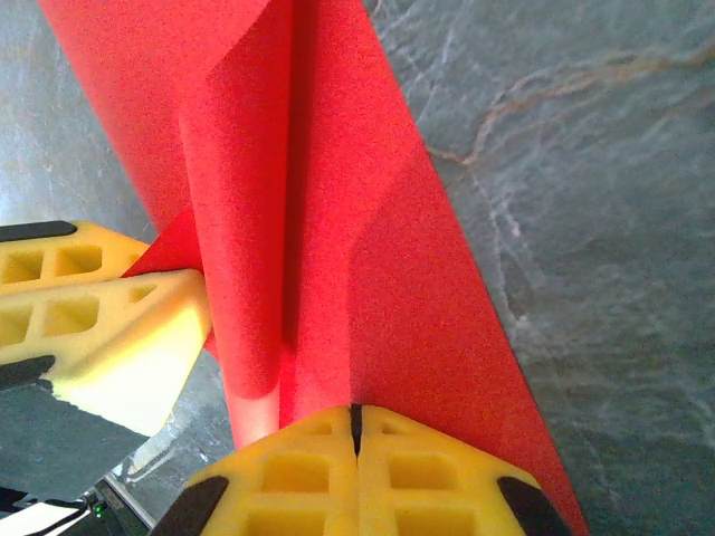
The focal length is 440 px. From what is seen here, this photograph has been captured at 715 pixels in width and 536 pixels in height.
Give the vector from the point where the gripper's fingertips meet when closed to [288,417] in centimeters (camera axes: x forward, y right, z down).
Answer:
(2.0, -1.9, 0.4)

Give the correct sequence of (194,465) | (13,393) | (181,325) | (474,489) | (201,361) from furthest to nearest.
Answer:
(194,465)
(201,361)
(181,325)
(13,393)
(474,489)

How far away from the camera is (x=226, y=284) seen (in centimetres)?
8.7

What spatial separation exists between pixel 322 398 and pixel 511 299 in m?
0.055

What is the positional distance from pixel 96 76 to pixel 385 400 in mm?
120

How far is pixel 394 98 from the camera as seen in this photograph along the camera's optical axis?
0.200 feet

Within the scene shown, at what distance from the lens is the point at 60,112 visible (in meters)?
0.155

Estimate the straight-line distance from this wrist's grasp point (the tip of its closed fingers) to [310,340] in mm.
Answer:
22

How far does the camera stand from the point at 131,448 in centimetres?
10.7

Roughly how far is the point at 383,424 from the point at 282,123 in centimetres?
5.7

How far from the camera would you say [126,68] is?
0.362 feet

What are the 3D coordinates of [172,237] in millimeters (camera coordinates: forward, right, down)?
(102, -44, -6)

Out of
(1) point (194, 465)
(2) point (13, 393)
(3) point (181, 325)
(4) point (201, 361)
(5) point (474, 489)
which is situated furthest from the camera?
(1) point (194, 465)

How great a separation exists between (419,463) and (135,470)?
299 mm

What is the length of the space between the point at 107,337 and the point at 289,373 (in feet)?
0.132

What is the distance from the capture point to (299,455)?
7.1 cm

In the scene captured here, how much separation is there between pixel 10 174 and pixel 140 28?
0.674ft

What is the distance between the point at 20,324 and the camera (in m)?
0.095

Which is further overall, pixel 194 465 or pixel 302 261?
pixel 194 465

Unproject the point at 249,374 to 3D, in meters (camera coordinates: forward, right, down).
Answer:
(0.102, -0.026, 0.026)

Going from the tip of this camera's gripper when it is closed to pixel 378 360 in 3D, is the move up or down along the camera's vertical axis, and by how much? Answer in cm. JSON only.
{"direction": "up", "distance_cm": 1.7}

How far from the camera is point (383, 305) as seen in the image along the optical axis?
0.076 m

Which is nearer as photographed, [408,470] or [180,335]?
[408,470]

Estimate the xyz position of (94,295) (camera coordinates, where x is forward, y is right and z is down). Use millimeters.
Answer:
(98, -60, 7)

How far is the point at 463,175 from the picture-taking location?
0.059 meters

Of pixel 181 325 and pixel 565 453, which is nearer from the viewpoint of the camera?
pixel 565 453

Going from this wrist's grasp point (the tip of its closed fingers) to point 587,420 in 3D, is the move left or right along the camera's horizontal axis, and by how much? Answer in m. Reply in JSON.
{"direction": "right", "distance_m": 0.030}
